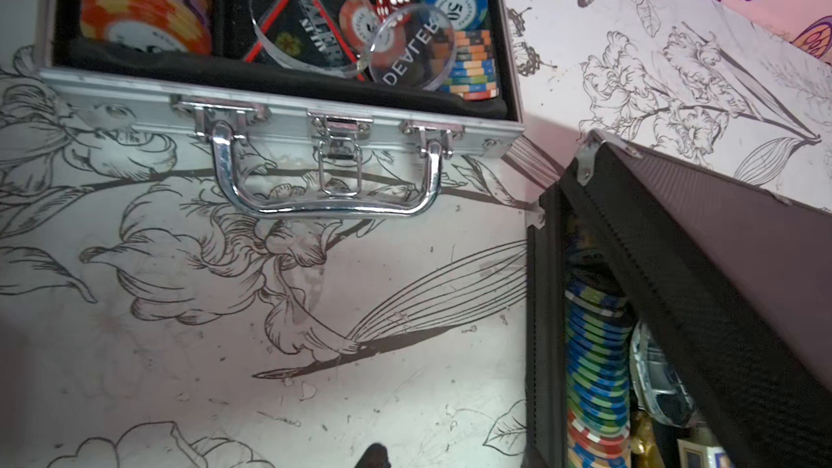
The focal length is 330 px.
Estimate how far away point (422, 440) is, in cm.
16.6
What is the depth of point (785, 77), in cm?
38.2
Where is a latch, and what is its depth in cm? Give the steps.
Position in the image: (341, 132)
Opposite edges: (332, 195), (340, 116)
Size in pixels = √((340 − 332)² + (195 − 116)²) = 79 px
Physical size ≈ 3.8 cm
Depth = focal length × physical size ÷ size in pixels = 330 × 3.8 ÷ 79 = 15.9 cm
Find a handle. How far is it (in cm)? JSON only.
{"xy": [341, 207], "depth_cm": 16.8}
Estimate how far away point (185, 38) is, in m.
0.131
